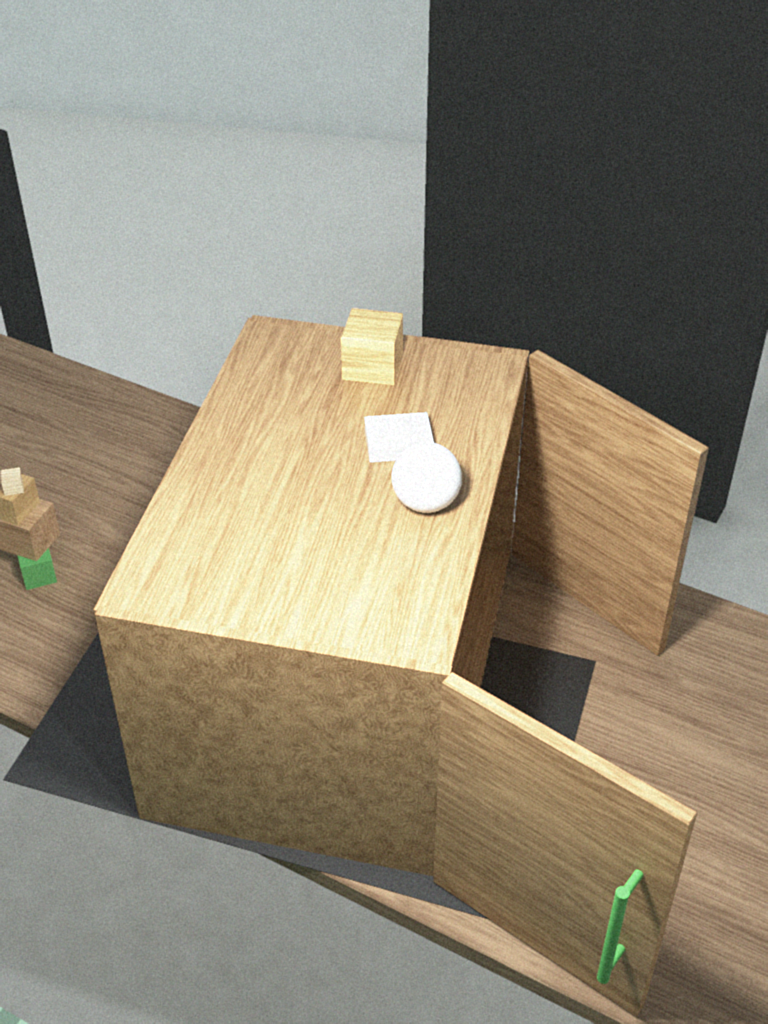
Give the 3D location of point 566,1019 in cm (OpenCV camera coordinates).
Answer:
(29.1, 80.9, 210.0)

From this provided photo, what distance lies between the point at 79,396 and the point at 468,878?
98.0cm

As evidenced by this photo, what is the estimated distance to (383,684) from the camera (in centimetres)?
114.6

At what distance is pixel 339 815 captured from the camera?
1.297m

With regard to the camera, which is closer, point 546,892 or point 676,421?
point 546,892

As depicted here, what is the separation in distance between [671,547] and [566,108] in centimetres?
134.4

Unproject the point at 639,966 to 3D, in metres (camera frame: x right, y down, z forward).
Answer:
(0.227, 0.403, 1.169)

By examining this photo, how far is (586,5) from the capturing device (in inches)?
93.16

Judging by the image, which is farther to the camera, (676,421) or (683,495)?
(676,421)

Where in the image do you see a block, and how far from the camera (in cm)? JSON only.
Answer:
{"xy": [19, 502], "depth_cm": 157.0}

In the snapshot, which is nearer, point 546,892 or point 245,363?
point 546,892

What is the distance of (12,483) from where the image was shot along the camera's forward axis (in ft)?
5.093

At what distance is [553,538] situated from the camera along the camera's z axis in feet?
5.207

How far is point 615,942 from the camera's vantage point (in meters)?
1.108

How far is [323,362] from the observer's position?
1.448m

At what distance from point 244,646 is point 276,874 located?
1252 mm

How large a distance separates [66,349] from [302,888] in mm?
1727

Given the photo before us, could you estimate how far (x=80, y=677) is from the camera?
1.525 m
